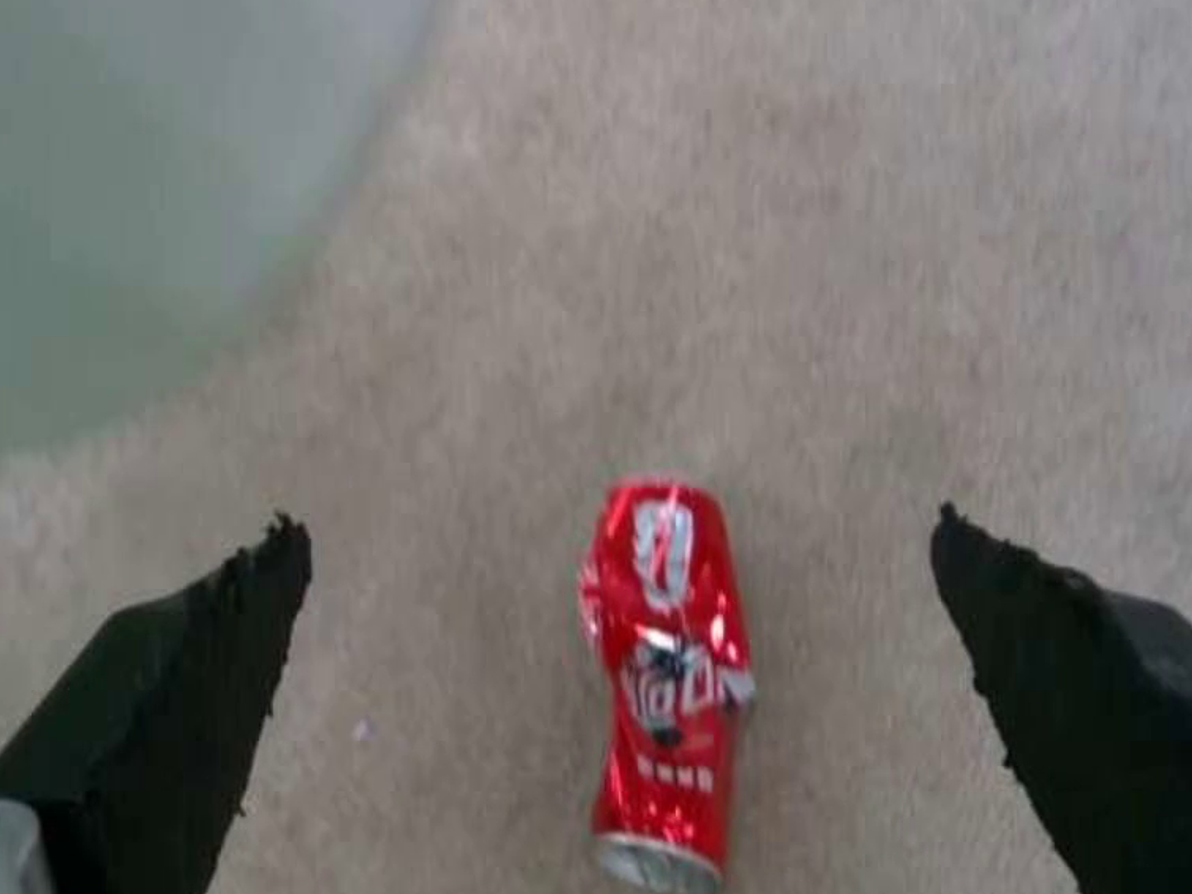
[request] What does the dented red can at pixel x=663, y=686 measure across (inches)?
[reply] 2.4 in
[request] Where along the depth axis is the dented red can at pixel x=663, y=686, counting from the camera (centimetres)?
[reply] 31.4 cm
